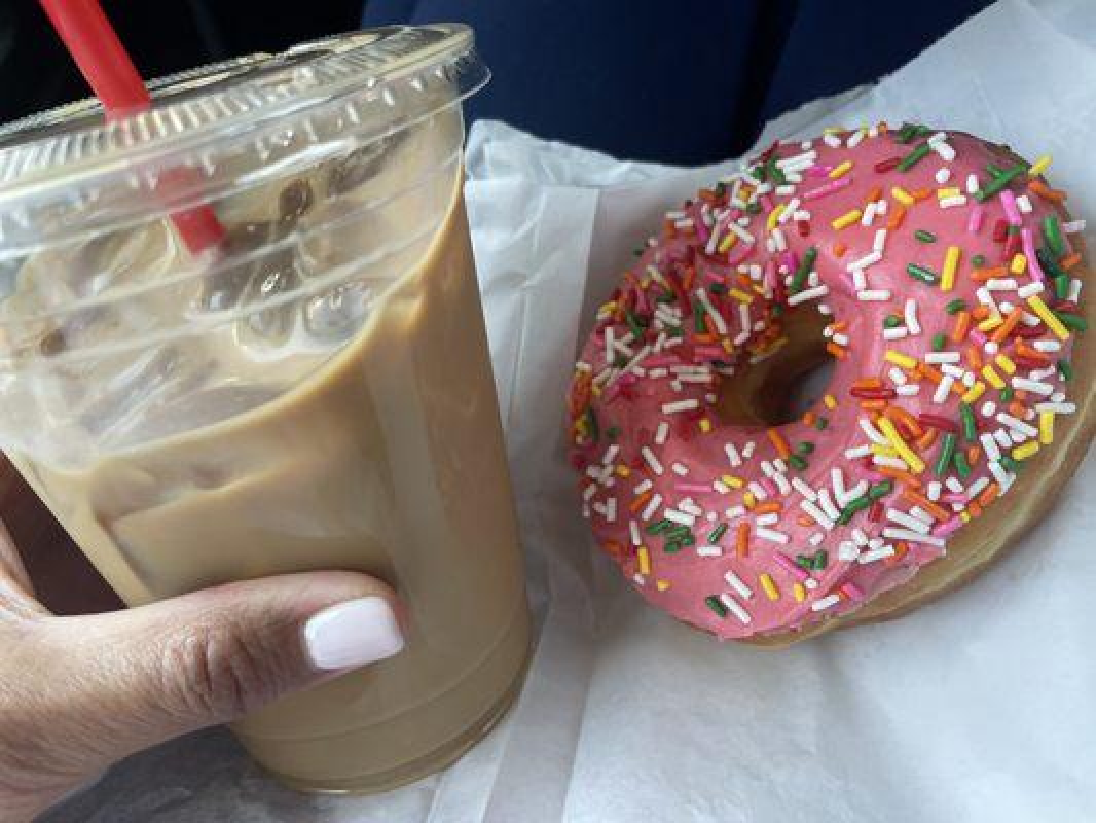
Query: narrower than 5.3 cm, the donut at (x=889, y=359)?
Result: nope
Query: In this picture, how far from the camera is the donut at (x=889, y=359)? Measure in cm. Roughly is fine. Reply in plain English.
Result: Roughly 26 cm from the viewpoint.
